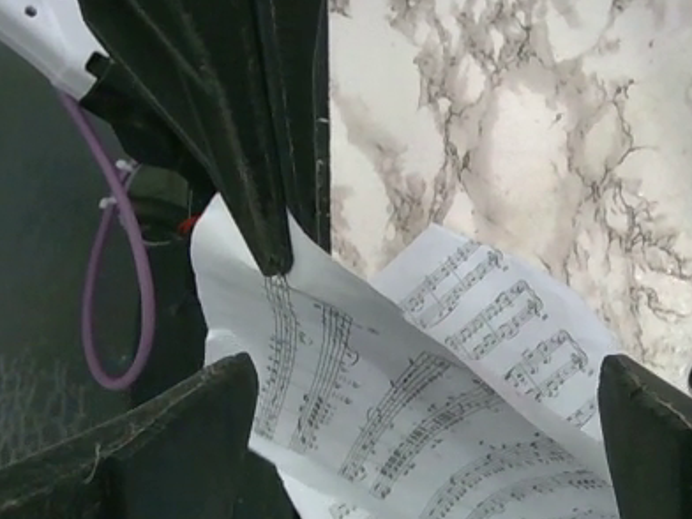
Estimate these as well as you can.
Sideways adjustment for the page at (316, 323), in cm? left by 2.4 centimeters
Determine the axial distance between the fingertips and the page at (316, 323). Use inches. 0.5 inches
